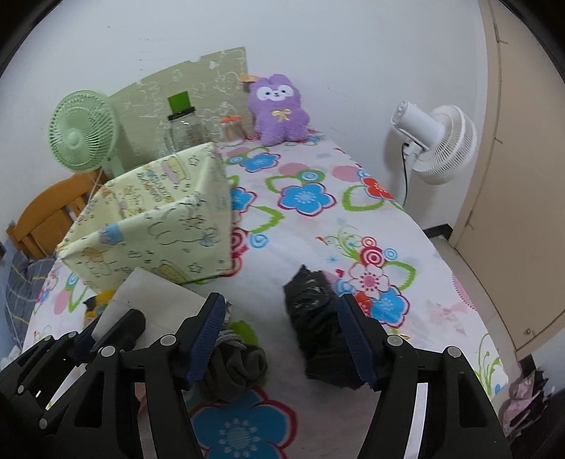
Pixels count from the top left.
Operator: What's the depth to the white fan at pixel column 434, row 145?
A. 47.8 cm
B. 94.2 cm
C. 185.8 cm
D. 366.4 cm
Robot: A
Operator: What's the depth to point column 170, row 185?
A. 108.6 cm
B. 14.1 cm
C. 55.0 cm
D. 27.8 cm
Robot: D
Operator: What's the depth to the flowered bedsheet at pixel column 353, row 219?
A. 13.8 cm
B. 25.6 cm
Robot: B
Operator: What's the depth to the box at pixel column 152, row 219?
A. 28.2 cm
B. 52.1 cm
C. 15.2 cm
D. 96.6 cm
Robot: C
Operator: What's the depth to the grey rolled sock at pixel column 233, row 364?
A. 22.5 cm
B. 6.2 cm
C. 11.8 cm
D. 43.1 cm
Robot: C
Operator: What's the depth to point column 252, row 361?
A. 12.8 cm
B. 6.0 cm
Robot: A
